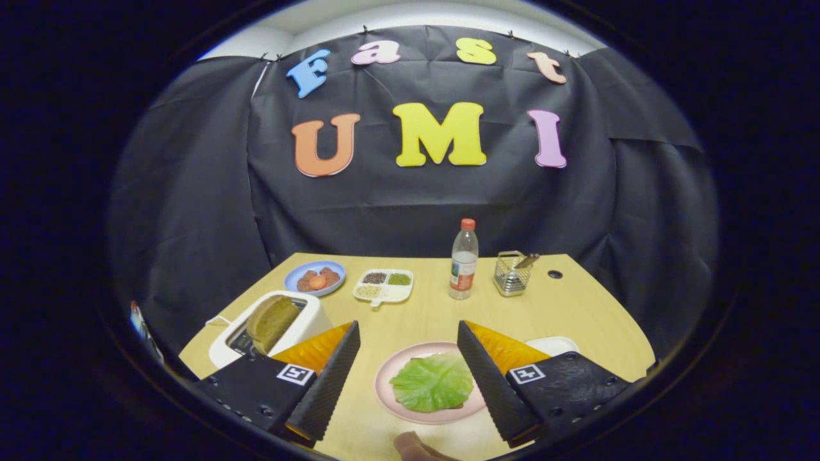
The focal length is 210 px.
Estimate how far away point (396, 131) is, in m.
0.73
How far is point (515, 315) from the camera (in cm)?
42.5
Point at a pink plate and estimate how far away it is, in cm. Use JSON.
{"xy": [391, 368], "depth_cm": 28.5}
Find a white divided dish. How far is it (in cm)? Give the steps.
Position in the image: (383, 285)
Opposite edges: (353, 288), (412, 288)
Size in pixels = 412 - 353 = 59 px
True size ≈ 16.6 cm
Distance from the camera = focal length · true size / size in pixels = 210 · 16.6 / 59 = 59.1 cm
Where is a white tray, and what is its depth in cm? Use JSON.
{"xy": [554, 344], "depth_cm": 29.4}
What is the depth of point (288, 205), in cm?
80.3
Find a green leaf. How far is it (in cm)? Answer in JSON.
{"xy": [431, 381], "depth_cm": 24.3}
